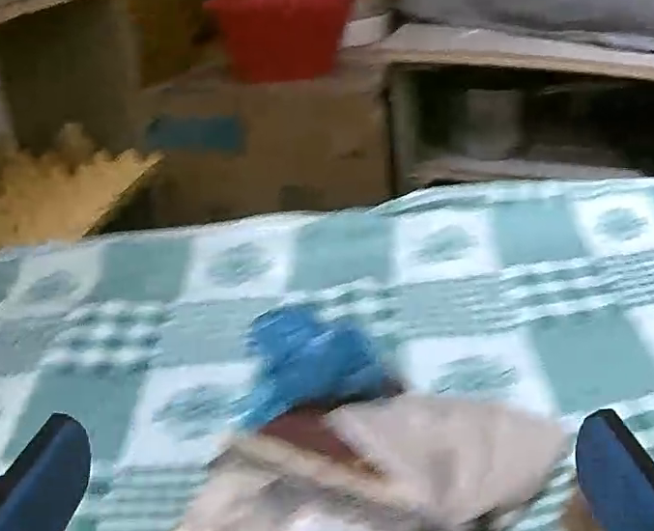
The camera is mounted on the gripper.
what depth is the spot at pixel (387, 86) at
No need to be exact.
=> 82 cm
Give the range difference of the spot at pixel (55, 78) relative to the spot at pixel (207, 451). No need to be exact.
=> 49 cm
Which has more distance from the camera: the spot at pixel (264, 530) or the spot at pixel (411, 102)?
=> The spot at pixel (411, 102)
So how far away from us is the spot at pixel (272, 187) in this picture? No need to be exact.
=> 82 cm
In this image, is the spot at pixel (114, 94) over 200 cm away from the camera?
=> No
Please determine how far apart the spot at pixel (411, 102) and the spot at pixel (55, 78) are. No need to be exact.
=> 54 cm
I need the actual distance from the spot at pixel (207, 451) to the spot at pixel (114, 94), not the on-screen one. No need to be exact.
=> 64 cm
